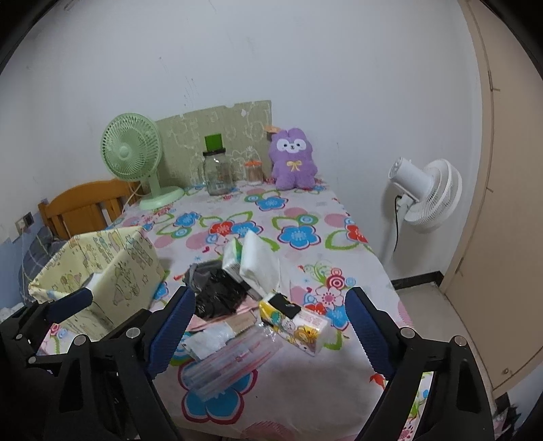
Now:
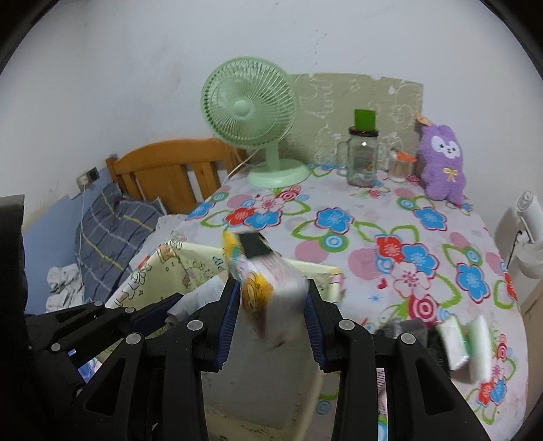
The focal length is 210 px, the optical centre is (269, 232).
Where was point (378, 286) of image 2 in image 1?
[203, 251]
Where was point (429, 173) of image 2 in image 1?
[275, 170]
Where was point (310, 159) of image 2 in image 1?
[187, 183]
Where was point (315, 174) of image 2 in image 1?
[188, 193]
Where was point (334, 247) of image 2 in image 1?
[180, 235]
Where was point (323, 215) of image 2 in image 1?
[180, 218]
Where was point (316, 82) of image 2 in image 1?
[185, 120]
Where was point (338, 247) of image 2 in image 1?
[183, 234]
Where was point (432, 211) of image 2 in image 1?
[275, 198]
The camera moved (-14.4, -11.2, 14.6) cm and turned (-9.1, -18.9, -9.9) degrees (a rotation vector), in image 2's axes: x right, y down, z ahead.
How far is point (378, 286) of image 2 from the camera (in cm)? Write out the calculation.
Match in image 1: (203, 251)
Lens distortion: too large to triangulate
Depth by eye ≈ 25.2 cm
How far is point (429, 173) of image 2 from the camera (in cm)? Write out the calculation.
Match in image 1: (275, 170)
Lens distortion: too large to triangulate
Depth by eye ≈ 38.9 cm
